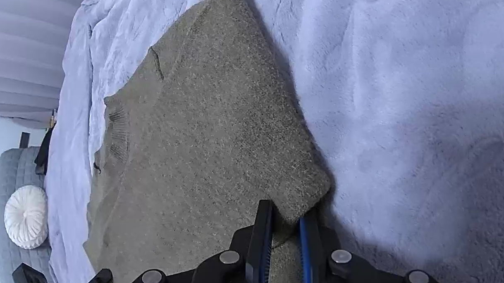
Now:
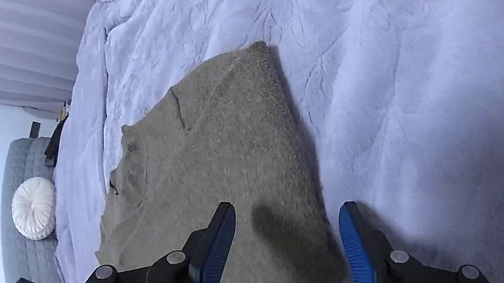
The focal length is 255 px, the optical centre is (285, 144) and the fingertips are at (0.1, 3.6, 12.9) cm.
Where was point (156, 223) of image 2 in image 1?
[135, 185]
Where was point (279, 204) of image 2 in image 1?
[255, 115]
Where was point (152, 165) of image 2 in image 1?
[133, 129]
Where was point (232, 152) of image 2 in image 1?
[206, 81]
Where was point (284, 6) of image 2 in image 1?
out of view
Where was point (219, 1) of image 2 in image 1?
out of view
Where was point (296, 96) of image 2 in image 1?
[268, 22]
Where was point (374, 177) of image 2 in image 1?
[348, 69]
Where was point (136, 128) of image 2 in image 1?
[118, 96]
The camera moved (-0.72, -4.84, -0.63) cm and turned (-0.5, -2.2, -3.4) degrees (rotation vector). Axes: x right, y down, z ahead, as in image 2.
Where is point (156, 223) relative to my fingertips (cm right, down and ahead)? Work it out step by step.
In image 1: (135, 185)
Lens distortion: too large to triangulate
Depth ~ 21.7 cm
Right of the camera ~ -12.5 cm
Down from the camera ~ 7.7 cm
From the fingertips = (right, down, depth) - fingertips = (-12.5, 7.7, 21.7) - (0.1, 3.6, 12.9) = (-12.6, 4.1, 8.8) cm
Is that point where the fingertips would close? no
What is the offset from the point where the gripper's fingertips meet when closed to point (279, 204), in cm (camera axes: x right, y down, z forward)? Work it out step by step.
In image 1: (255, 115)
Lens distortion: small
Without the rotation = (255, 115) rotated by (0.5, 2.2, 3.4) degrees = (267, 111)
Disparity in y = 111 - 204 = -93 px
Pixels from centre = 111 - 144 = -33 px
Depth = (focal length * move down - pixels from centre * move ahead) / disparity = (255 * (-4.84) - (-33) * (-0.63)) / (-93) = (-1234.2 - 20.79) / (-93) = -1254.99 / (-93) = 13.5 cm
Right of the camera = (x - centre x) * depth / focal length = (279 - 285) * 13.5 / 255 = -0.3 cm
Down from the camera = (y - centre y) * depth / focal length = (204 - 144) * 13.5 / 255 = 3.2 cm
From the fingertips = (right, down, depth) - fingertips = (-0.3, 3.2, 13.5) - (0.1, 3.6, 12.9) = (-0.4, -0.4, 0.6) cm
Is that point where the fingertips would close? maybe
